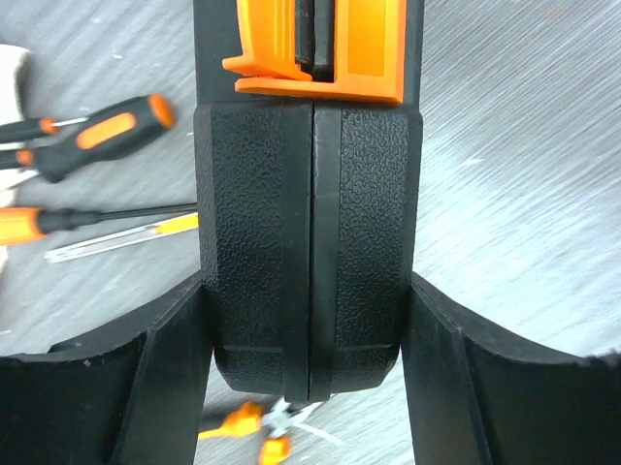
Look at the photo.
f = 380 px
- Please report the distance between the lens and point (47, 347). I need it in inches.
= 11.7
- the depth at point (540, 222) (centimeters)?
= 23.7
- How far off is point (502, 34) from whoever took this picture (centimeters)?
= 22.1
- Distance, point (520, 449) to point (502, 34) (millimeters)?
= 235
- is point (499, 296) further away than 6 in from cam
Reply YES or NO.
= YES
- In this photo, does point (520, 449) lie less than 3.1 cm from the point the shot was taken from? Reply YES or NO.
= NO
